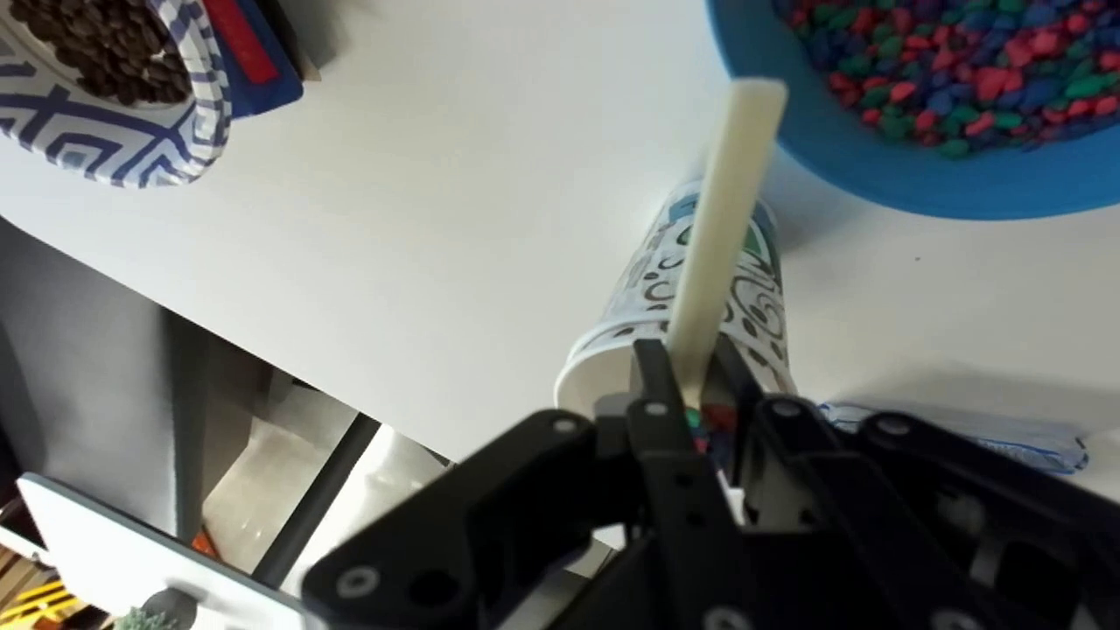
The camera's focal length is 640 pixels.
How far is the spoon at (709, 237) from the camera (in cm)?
14.2
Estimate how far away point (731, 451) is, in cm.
14.3
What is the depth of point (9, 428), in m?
1.495
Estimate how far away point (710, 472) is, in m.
0.100
